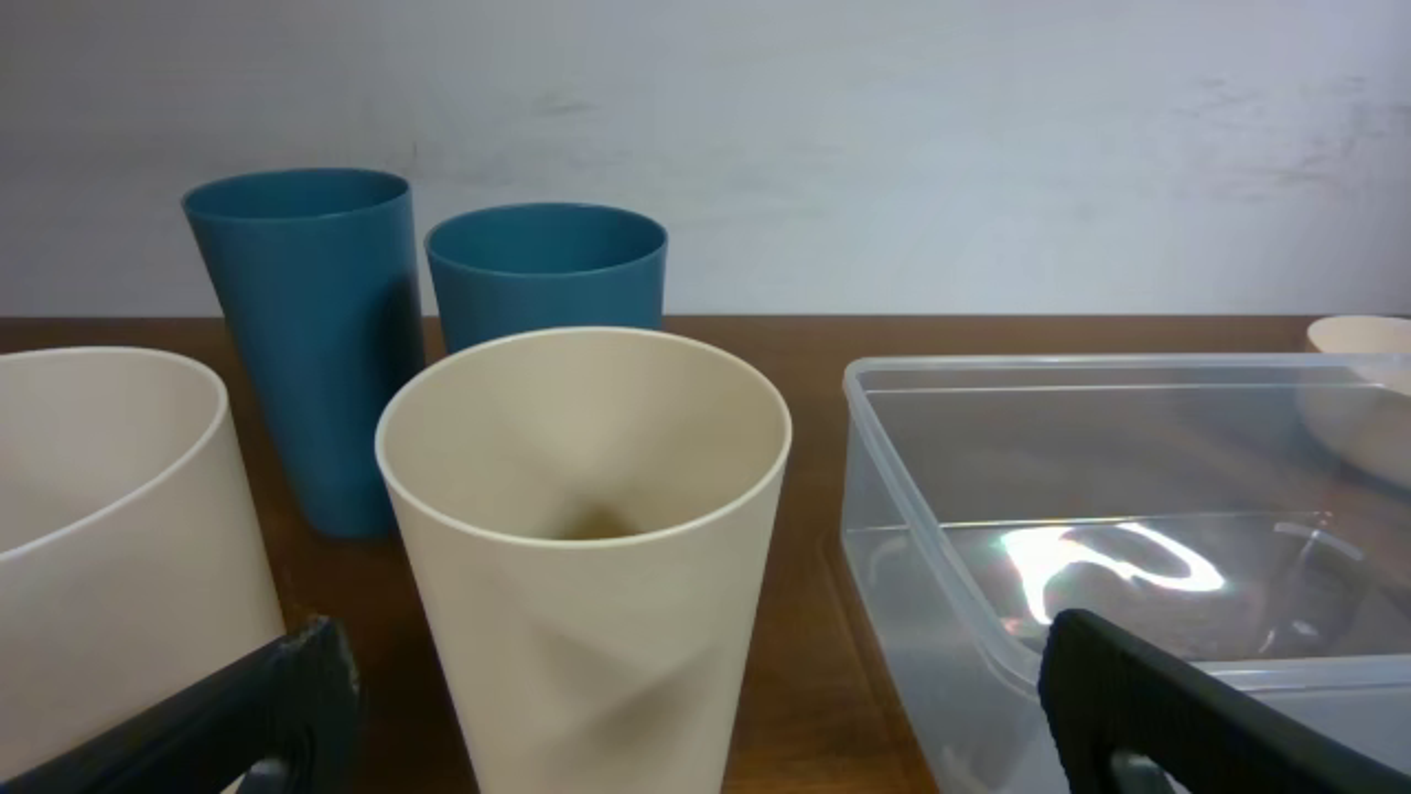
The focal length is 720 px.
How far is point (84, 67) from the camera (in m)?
0.505
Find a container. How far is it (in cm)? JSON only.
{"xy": [1118, 486], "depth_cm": 38.7}
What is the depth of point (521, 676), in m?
0.152
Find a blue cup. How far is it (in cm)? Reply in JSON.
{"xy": [305, 241], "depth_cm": 28.0}
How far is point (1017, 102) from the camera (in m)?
0.594
